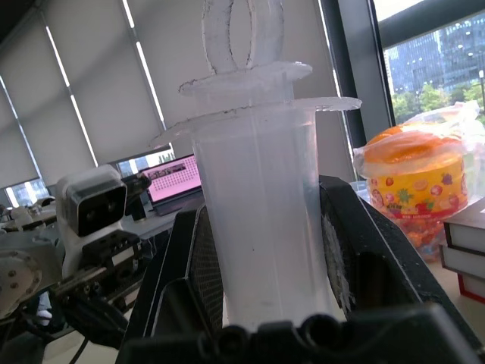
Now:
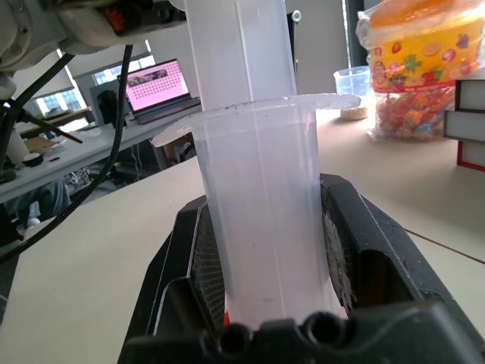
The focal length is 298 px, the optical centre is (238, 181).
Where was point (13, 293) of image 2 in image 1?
out of view
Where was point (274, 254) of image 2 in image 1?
moved
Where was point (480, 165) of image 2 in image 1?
[482, 299]
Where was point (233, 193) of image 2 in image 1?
moved
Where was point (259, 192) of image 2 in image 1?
moved
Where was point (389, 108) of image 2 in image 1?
hidden
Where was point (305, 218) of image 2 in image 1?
moved
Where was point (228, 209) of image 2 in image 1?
moved
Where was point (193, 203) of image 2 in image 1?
on the gripper
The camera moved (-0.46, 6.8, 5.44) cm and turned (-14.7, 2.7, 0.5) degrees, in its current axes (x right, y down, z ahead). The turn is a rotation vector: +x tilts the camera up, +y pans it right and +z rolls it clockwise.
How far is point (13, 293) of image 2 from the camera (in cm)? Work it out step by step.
In image 1: out of view, so can't triangulate
Depth: about 33.1 cm
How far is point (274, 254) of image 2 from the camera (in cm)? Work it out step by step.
In image 1: it moved, so can't triangulate
Depth: about 8.3 cm
